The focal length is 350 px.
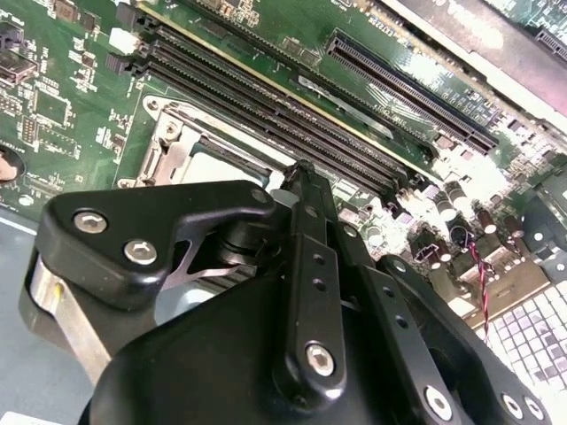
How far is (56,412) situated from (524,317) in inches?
9.48

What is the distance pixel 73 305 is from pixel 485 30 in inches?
4.21

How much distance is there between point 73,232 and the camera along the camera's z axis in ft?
0.227

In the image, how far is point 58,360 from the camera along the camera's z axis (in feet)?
0.607

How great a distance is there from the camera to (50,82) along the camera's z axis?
16.8 centimetres

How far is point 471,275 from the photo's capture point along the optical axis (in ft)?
0.671

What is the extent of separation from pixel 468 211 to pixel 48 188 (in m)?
0.246

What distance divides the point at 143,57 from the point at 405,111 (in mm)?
117

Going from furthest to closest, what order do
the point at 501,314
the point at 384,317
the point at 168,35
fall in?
the point at 501,314 → the point at 168,35 → the point at 384,317

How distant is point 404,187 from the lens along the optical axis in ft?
0.572

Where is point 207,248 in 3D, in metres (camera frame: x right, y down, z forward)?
(-0.024, 0.012, 0.111)

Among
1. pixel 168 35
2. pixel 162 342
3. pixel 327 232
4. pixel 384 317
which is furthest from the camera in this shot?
pixel 168 35

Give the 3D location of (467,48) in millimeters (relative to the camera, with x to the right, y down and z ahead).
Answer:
(43, -38, 81)

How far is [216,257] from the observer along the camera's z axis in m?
0.111

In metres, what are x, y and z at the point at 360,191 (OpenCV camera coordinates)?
(0.043, -0.010, 0.193)

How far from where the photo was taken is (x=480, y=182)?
0.184 metres

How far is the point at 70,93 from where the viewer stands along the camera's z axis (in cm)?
17.1

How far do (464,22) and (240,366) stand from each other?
87mm

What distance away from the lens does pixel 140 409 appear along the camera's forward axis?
0.051 m

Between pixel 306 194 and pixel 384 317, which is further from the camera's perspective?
pixel 306 194

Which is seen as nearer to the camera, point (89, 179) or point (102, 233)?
point (102, 233)

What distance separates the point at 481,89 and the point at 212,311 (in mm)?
82
